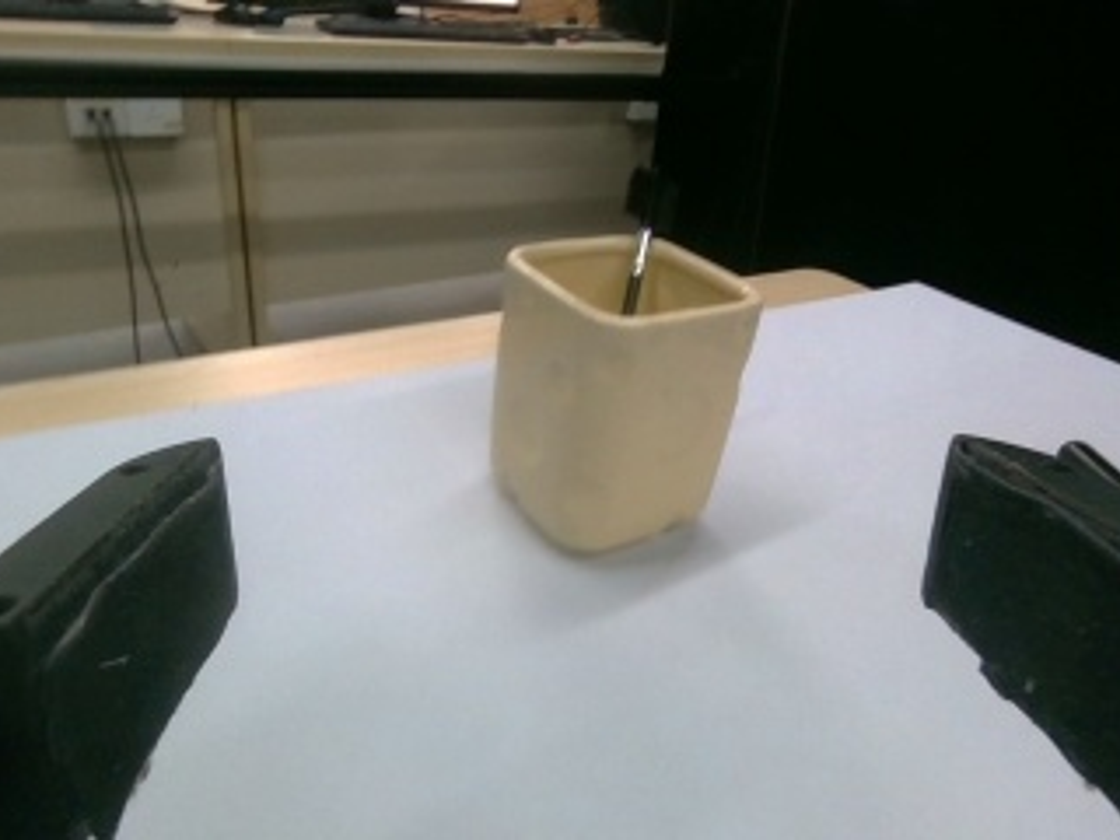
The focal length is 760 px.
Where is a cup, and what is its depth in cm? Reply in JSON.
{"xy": [617, 397], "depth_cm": 26.9}
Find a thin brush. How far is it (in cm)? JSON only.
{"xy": [642, 267], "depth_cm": 32.8}
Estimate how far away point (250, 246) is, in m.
1.46
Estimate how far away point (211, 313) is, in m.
1.47
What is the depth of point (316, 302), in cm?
159.8
